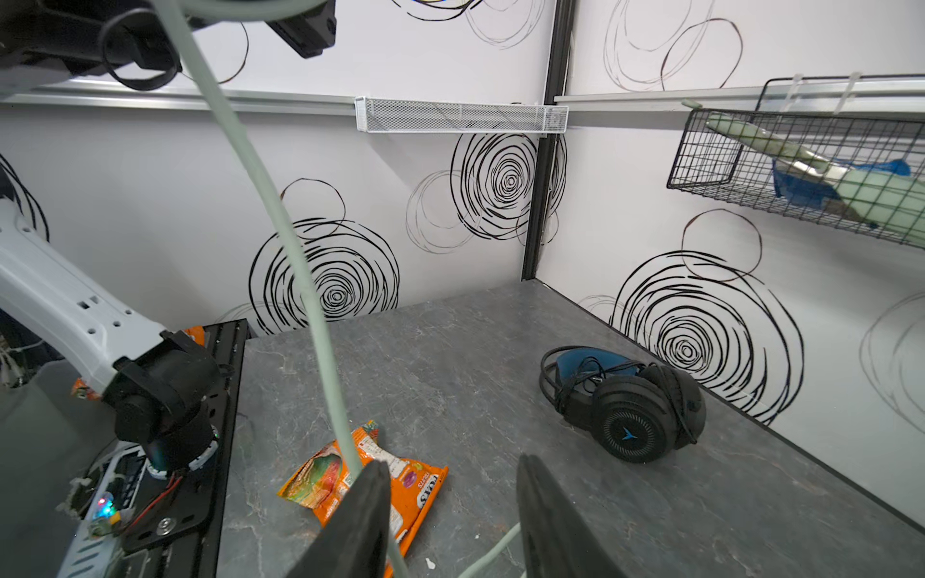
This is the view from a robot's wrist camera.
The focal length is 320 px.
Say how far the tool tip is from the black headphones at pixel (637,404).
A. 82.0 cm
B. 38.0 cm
B
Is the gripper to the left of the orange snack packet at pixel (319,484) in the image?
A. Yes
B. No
B
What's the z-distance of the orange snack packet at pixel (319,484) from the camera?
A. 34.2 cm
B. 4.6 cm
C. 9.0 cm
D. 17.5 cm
A
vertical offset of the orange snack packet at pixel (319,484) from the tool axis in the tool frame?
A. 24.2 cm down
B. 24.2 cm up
A
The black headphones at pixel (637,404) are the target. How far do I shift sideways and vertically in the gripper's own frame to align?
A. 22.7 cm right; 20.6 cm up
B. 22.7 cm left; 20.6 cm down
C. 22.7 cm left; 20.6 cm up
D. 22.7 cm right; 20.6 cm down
D
